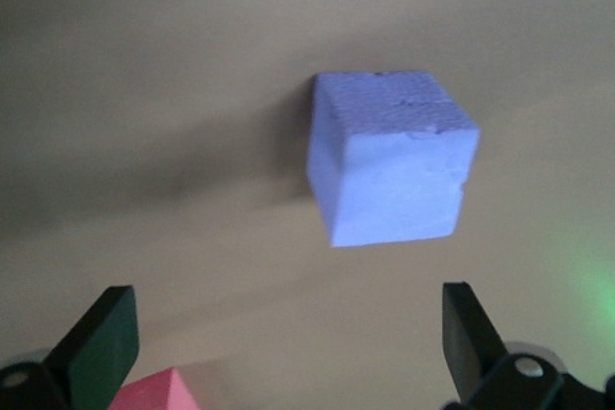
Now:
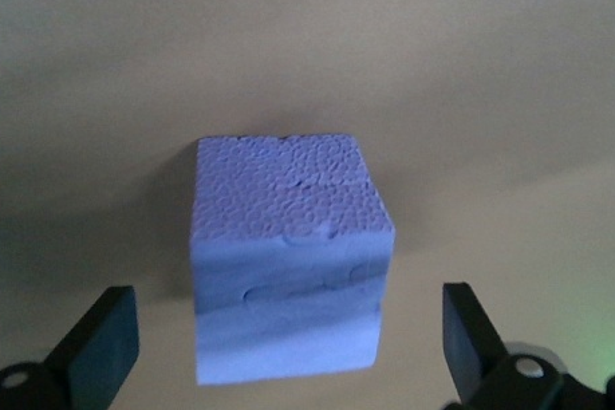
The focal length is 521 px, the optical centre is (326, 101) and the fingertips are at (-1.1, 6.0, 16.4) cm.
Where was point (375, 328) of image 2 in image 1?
[457, 206]
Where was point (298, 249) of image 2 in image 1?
[416, 141]
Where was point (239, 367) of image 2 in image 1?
[362, 234]
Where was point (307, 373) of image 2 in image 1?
[406, 239]
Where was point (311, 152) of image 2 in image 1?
[402, 82]
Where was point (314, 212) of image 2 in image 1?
[421, 118]
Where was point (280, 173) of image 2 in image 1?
[387, 95]
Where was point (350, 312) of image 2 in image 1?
[443, 191]
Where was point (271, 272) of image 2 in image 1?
[396, 158]
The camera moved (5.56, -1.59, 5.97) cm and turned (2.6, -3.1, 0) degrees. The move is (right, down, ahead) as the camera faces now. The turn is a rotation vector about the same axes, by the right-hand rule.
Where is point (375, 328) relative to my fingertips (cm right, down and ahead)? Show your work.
In image 1: (457, 206)
Lens distortion: small
Without the rotation = (457, 206) rotated by (-2.6, 3.1, 0) degrees = (489, 233)
Shift in x = 489 − 375 = 114 px
Pixels from centre = 489 − 326 = 163 px
Depth = (focal length × move right − pixels from centre × move ahead) ÷ shift = (521 × 5.56 − 163 × 5.97) ÷ 114 = (2896.76 − 973.11) ÷ 114 = 1923.65 ÷ 114 = 16.9 cm
Right of the camera = (x − centre x) × depth ÷ focal length = (375 − 326) × 16.9 ÷ 521 = 1.6 cm
Down from the camera = (y − centre y) × depth ÷ focal length = (328 − 101) × 16.9 ÷ 521 = 7.4 cm
Offset = (right, down, depth) − fingertips = (1.6, 7.4, 16.9) − (-1.1, 6.0, 16.4) = (2.7, 1.4, 0.5) cm
Between the fingers? maybe
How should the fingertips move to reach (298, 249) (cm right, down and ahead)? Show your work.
In image 1: (416, 141)
Lens distortion: small
Without the rotation = (416, 141) rotated by (-2.6, 3.1, 0) degrees = (446, 165)
Shift in x = 446 − 298 = 148 px
Pixels from centre = 446 − 326 = 120 px
Depth = (focal length × move right − pixels from centre × move ahead) ÷ shift = (521 × 5.56 − 120 × 5.97) ÷ 148 = (2896.76 − 716.4) ÷ 148 = 2180.36 ÷ 148 = 14.7 cm
Right of the camera = (x − centre x) × depth ÷ focal length = (298 − 326) × 14.7 ÷ 521 = -0.8 cm
Down from the camera = (y − centre y) × depth ÷ focal length = (249 − 101) × 14.7 ÷ 521 = 4.2 cm
Offset = (right, down, depth) − fingertips = (-0.8, 4.2, 14.7) − (-1.1, 6.0, 16.4) = (0.3, -1.8, -1.7) cm
Between the fingers? no
